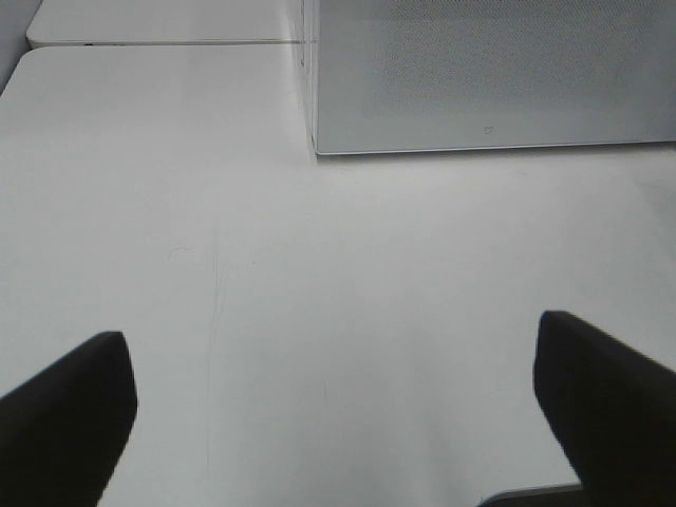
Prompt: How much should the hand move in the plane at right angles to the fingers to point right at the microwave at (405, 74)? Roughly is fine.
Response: Right by 0.07 meters, up by 0.04 meters.

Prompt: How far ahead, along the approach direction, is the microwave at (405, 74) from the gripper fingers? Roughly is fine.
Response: 0.38 meters.

